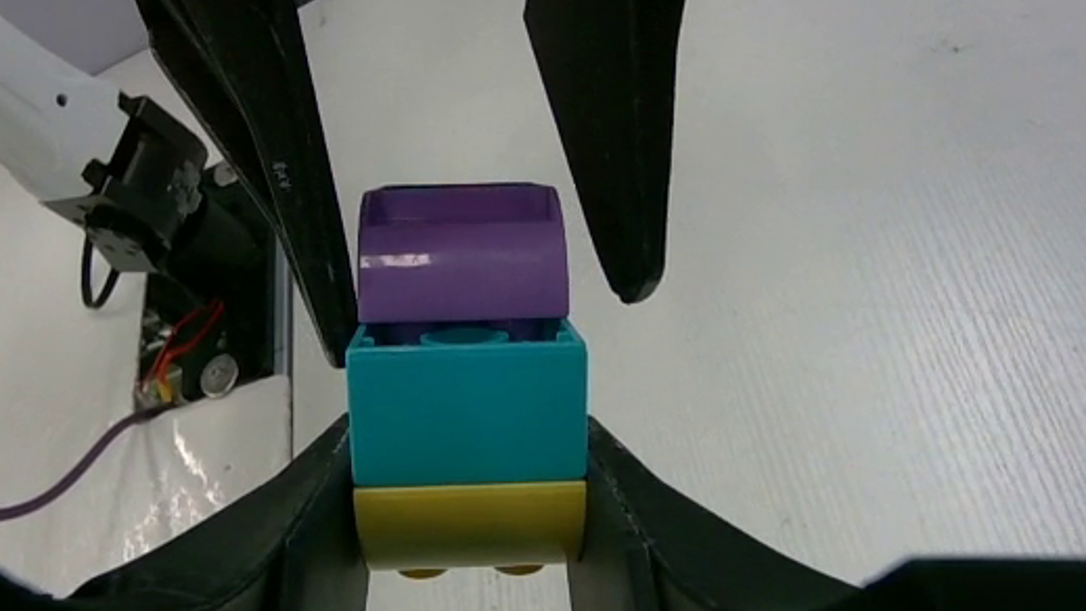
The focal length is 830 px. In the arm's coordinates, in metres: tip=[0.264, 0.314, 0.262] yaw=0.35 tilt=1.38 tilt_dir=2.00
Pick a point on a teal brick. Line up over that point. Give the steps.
Teal brick: pixel (467, 406)
Going straight down, the gripper lands at: (468, 430)
Offset right in the picture ≈ 0.016 m
Offset up in the picture ≈ -0.012 m, after correcting for the viewing angle (in raw pixels, the point is above the landing spot)
Picture right, in the arm's axes = (cos(yaw), sin(yaw)) = (cos(0.35), sin(0.35)) = (0.939, 0.343)
Picture up, in the arm's axes = (-sin(yaw), cos(yaw)) = (-0.343, 0.939)
Move = offset right × picture right + offset up × picture up = 0.016 × (0.939, 0.343) + (-0.012) × (-0.343, 0.939) = (0.019, -0.006) m
Goal = tip + move = (0.264, 0.314) + (0.019, -0.006) = (0.283, 0.308) m
Distance to move = √(0.019² + (-0.006)²) = 0.01992 m
Lined up before the move (within 0.02 m)? 0.01992 < 0.02, so yes
